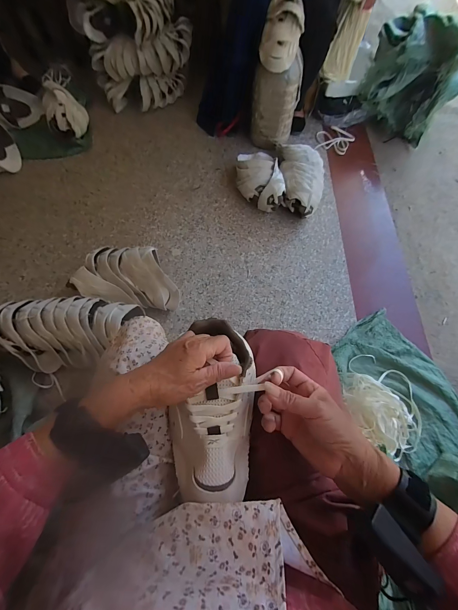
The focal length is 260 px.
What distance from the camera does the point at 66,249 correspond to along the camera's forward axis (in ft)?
3.29

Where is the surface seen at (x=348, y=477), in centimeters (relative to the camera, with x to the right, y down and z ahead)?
(12.4, 17.9, 27.3)

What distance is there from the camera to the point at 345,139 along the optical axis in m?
1.32

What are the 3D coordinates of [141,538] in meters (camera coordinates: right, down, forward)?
(-0.089, 0.236, 0.267)

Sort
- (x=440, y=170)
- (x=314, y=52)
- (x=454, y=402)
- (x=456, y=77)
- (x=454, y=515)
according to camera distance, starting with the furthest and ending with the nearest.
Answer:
(x=440, y=170)
(x=456, y=77)
(x=314, y=52)
(x=454, y=402)
(x=454, y=515)

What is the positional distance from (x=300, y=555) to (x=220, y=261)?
0.84 m

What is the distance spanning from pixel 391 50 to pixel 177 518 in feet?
5.99

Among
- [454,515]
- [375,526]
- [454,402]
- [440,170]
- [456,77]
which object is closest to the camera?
[375,526]

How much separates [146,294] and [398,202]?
1.16 meters

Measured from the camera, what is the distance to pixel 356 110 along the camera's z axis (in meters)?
1.35

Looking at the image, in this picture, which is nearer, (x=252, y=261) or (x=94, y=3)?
(x=252, y=261)

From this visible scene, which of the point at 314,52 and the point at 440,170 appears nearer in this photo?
the point at 314,52

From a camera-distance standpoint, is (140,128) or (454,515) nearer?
(454,515)

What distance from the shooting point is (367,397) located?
2.315 feet

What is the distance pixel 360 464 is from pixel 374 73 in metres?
1.68

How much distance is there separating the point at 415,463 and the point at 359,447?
0.64 meters

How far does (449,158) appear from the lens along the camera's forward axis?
1.42m

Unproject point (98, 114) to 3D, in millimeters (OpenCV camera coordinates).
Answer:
(-685, -1003, 1387)

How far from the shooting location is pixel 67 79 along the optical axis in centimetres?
145.3

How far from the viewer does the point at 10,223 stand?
1.04 metres

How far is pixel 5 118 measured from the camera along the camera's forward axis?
1242 millimetres

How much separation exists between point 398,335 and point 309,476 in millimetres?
719

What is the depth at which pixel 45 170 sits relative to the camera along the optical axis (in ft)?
3.93
